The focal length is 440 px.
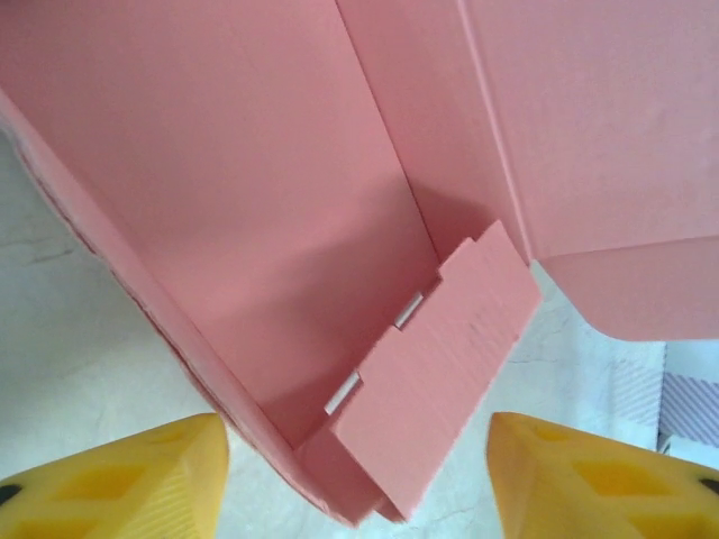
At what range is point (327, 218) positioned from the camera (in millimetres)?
152

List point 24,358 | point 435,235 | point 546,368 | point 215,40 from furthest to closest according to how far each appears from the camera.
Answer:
point 546,368 > point 435,235 > point 215,40 > point 24,358

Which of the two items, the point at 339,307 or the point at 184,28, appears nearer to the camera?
the point at 184,28

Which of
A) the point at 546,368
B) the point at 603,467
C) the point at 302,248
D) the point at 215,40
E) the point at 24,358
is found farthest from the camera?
the point at 546,368

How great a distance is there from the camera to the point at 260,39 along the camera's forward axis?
5.04 inches

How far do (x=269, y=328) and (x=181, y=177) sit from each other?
2.07 inches

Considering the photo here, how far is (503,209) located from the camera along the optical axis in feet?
0.538

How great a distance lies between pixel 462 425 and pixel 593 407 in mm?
300

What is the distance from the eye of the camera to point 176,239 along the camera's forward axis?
11.8 centimetres

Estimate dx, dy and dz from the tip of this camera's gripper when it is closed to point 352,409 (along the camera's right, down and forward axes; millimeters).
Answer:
(-1, 1, 24)

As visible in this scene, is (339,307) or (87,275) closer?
(87,275)

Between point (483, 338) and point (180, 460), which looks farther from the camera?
point (483, 338)

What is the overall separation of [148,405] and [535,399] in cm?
24.6

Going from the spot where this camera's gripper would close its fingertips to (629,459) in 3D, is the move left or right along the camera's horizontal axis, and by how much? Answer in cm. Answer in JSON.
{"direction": "right", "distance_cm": 4.3}

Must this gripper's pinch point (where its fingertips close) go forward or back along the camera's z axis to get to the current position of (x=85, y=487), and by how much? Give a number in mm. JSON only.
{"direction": "back", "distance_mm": 25}

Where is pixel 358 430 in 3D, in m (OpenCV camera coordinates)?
(0.002, 0.042, 0.116)

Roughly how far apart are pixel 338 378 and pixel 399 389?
0.041 metres

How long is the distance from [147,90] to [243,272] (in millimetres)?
54

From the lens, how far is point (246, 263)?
13.3 cm

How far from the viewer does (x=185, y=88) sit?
0.115 meters

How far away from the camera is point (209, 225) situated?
0.406 ft

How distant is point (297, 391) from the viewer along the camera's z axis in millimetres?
150

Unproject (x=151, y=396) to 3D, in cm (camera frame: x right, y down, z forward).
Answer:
(-5.4, 3.4, 11.7)

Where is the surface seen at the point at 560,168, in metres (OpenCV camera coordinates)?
(0.069, -0.034, 0.146)

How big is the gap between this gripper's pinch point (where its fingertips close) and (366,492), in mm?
36

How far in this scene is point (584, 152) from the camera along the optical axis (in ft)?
0.460
